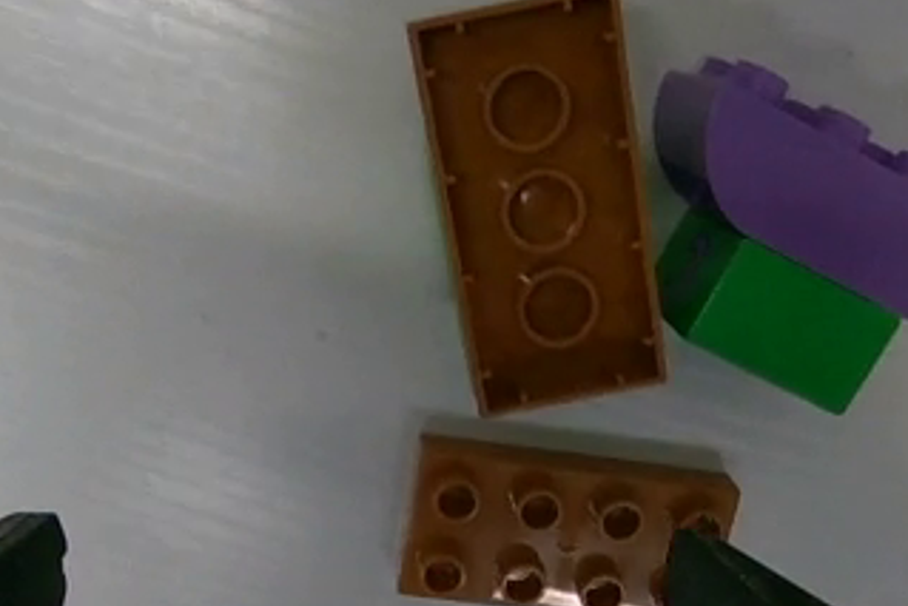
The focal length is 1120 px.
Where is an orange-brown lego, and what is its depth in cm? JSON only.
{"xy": [525, 81], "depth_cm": 17.0}
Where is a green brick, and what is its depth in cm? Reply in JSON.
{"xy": [747, 303], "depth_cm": 18.0}
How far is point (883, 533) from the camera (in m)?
0.23
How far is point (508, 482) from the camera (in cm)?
21.5
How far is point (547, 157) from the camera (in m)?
0.17
